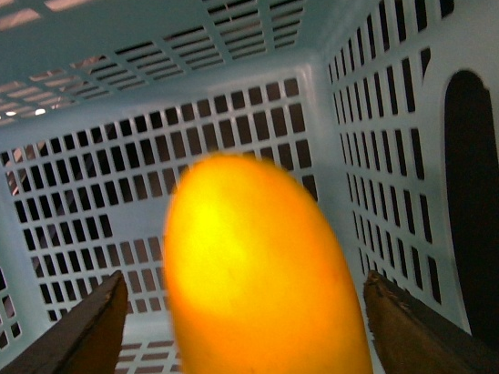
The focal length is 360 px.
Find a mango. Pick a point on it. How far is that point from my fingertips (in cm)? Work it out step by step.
Where the fingertips would meet: at (236, 279), depth ~ 10.0 cm
Mango: at (259, 276), depth ~ 8.3 cm
Ahead = object depth - fingertip depth = 8.3 - 10.0 = -1.7 cm
Right of the fingertips ~ 0.4 cm
Down from the fingertips ~ -0.5 cm
Straight-line distance = sqrt(ahead**2 + right**2 + down**2) = sqrt((-1.7)**2 + 0.4**2 + (-0.5)**2) = 1.8 cm
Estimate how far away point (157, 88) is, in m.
0.275
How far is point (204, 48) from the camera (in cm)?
21.4
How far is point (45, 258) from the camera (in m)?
0.347
